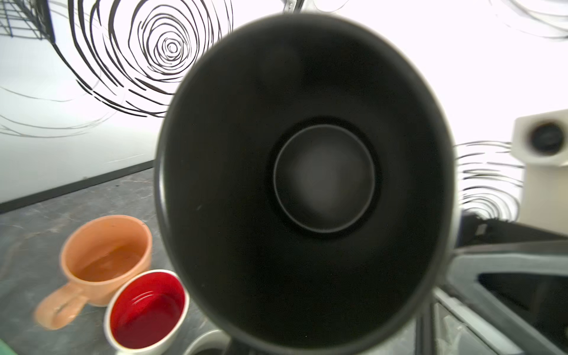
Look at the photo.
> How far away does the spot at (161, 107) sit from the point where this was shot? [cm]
45.0 cm
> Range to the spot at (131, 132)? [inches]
16.9 in
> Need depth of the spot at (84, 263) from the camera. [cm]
26.5 cm
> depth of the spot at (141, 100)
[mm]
407 mm
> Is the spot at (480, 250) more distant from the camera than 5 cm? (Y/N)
Y
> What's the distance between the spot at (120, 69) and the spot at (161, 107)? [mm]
105 mm
